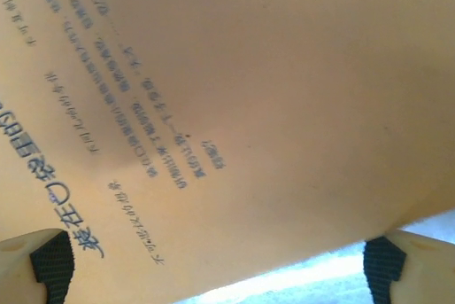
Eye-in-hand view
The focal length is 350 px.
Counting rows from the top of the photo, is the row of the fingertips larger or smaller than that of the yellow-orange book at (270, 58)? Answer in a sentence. The row number is larger for the fingertips.
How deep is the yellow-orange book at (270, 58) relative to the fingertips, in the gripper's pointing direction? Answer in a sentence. For the fingertips to be even with the yellow-orange book at (270, 58), the arm must advance 0.7 inches.
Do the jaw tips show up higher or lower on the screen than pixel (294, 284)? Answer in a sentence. The jaw tips are higher in the picture.
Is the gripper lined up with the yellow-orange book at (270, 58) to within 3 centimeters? no
